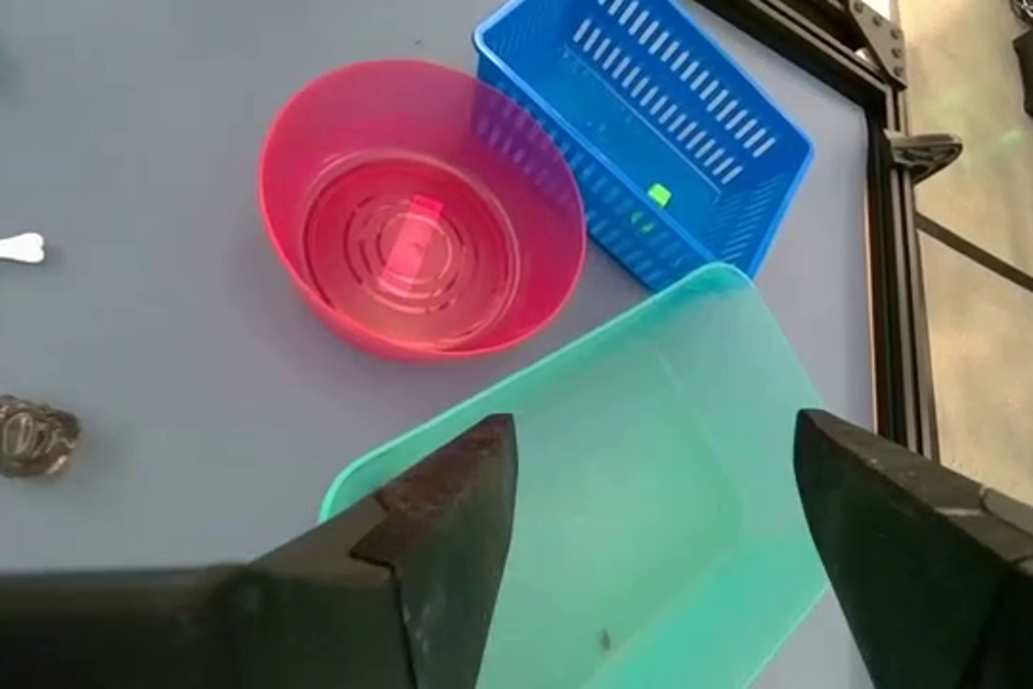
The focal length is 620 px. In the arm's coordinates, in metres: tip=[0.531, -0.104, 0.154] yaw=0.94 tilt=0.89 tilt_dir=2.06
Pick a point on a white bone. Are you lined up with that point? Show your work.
White bone: pixel (18, 249)
Going straight down, the gripper lands at: (430, 537)
Gap right in the image: about -0.142 m
Gap up in the image: about 0.077 m
Image right, in the arm's axes = (cos(yaw), sin(yaw)) = (cos(0.94), sin(0.94)) = (0.590, 0.808)
Image up, in the arm's axes = (-sin(yaw), cos(yaw)) = (-0.808, 0.590)
Move = gap right * image right + gap up * image up = -0.142 * (0.590, 0.808) + 0.077 * (-0.808, 0.590) = (-0.146, -0.069) m
Target = tip + move = (0.531, -0.104) + (-0.146, -0.069) = (0.385, -0.173) m
Distance to move = sqrt((-0.146)^2 + (-0.069)^2) = 0.161 m
Lined up (within 0.02 m)? 0.161 >= 0.02, so no
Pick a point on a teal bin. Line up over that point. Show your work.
Teal bin: pixel (664, 580)
Going straight down, the gripper lands at: (430, 537)
Gap right in the image: about 0.104 m
Gap up in the image: about -0.012 m
Image right, in the arm's axes = (cos(yaw), sin(yaw)) = (cos(0.94), sin(0.94)) = (0.590, 0.808)
Image up, in the arm's axes = (-sin(yaw), cos(yaw)) = (-0.808, 0.590)
Move = gap right * image right + gap up * image up = 0.104 * (0.590, 0.808) + (-0.012) * (-0.808, 0.590) = (0.071, 0.077) m
Target = tip + move = (0.531, -0.104) + (0.071, 0.077) = (0.602, -0.027) m
Distance to move = sqrt(0.071^2 + 0.077^2) = 0.105 m
Lined up to begin with (within 0.02 m)? 0.105 >= 0.02, so no
